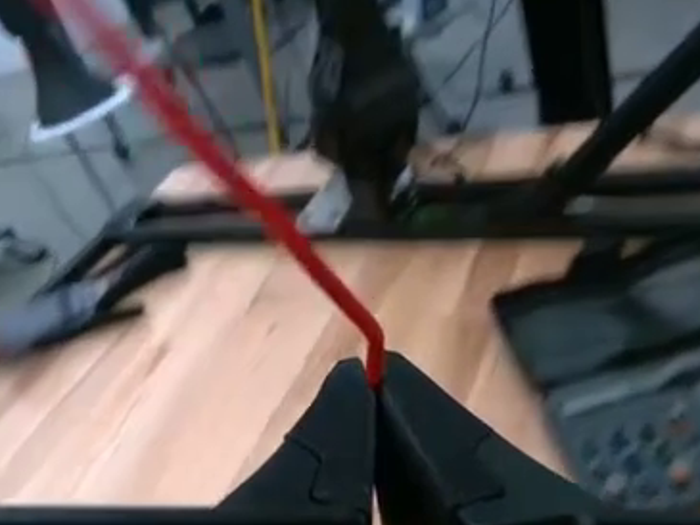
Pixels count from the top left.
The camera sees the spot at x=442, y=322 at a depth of 46 cm.
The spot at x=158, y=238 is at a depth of 70 cm.
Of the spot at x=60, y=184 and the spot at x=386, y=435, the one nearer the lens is the spot at x=386, y=435.
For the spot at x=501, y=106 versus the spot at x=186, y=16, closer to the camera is the spot at x=501, y=106.
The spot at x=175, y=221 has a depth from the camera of 73 cm.
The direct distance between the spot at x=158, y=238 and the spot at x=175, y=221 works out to 3 cm.
